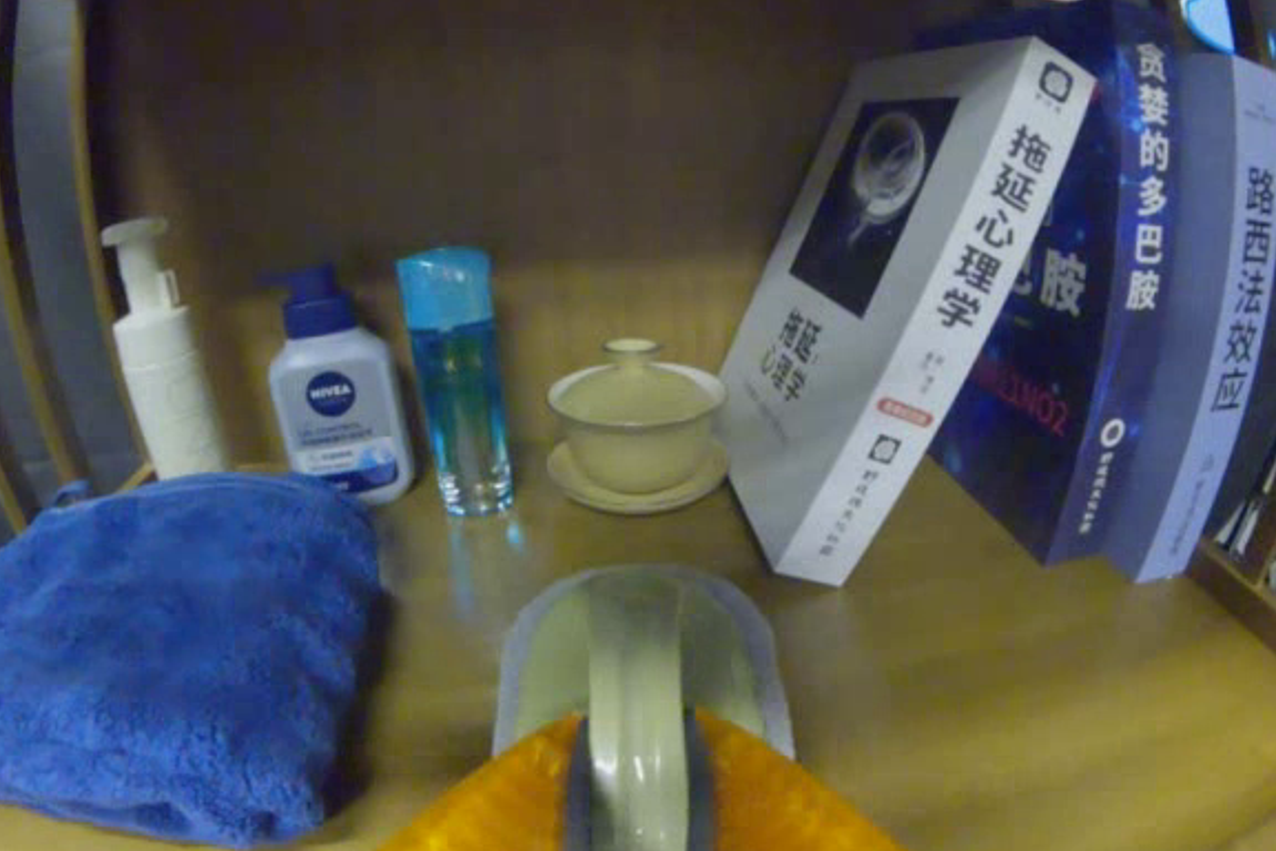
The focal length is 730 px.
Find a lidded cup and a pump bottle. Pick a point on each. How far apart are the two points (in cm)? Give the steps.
Lidded cup: pixel (636, 422), depth ~ 30.9 cm
Pump bottle: pixel (165, 353), depth ~ 30.2 cm
Gap in the image plane ~ 23.8 cm
Depth gap = 30.9 - 30.2 = 0.7 cm
Distance = sqrt(gap in the image plane**2 + depth gap**2) = sqrt(23.8**2 + 0.7**2) = 23.8 cm
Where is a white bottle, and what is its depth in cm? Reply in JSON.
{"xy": [337, 397], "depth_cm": 32.7}
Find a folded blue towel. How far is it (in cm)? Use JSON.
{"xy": [149, 650], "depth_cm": 16.7}
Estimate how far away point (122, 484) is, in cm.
33.6
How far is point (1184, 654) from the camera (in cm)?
21.6
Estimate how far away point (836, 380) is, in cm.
27.5
